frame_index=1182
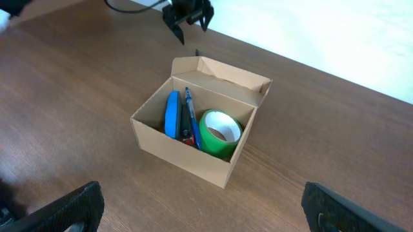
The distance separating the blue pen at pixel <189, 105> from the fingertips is 33.4 cm.
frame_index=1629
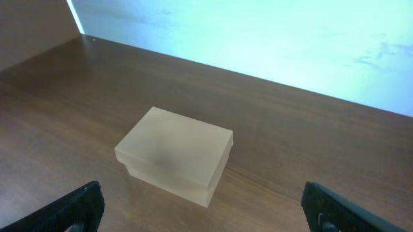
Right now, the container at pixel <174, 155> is 30.5 cm from the gripper tips.
